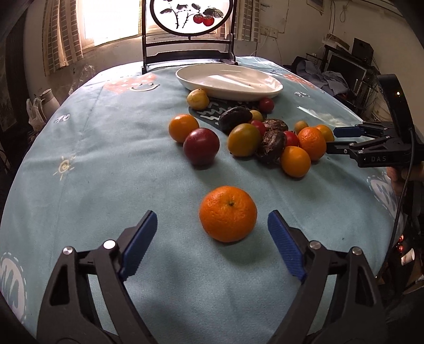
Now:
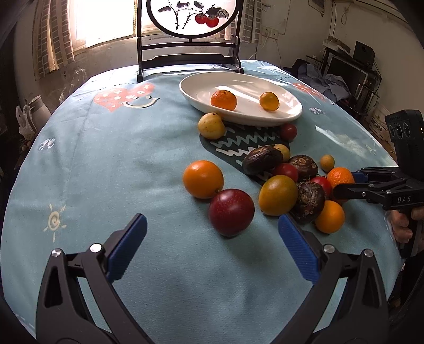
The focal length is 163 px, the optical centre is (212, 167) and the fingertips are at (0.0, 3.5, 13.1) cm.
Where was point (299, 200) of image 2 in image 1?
[261, 142]
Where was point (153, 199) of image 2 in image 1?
[144, 144]
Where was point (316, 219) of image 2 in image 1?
[280, 160]
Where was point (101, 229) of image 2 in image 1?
[102, 165]
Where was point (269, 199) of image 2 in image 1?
[235, 141]
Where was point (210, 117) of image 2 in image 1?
[196, 91]
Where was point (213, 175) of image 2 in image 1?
[191, 123]
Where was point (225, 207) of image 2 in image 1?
[195, 139]
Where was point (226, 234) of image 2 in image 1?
[195, 161]
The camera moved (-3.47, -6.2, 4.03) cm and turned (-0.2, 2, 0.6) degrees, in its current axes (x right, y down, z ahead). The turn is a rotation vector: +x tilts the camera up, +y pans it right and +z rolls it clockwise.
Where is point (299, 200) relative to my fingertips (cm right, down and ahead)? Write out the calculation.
Same point in image 1: (261, 142)
Lens distortion: too large to triangulate
Depth ≈ 14.1 cm
Right of the camera ≈ 8.5 cm
Down from the camera ≈ 3.2 cm
Offset = (right, down, depth) - fingertips = (8.5, 3.2, 14.1) - (0.0, 3.5, 13.1) = (8.5, -0.3, 1.0) cm
Between the fingers? no
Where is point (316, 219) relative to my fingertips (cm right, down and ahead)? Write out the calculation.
Same point in image 1: (280, 160)
Lens distortion: too large to triangulate
Depth ≈ 13.6 cm
Right of the camera ≈ 10.7 cm
Down from the camera ≈ 5.3 cm
Offset = (right, down, depth) - fingertips = (10.7, 5.3, 13.6) - (0.0, 3.5, 13.1) = (10.7, 1.8, 0.5) cm
Between the fingers? no
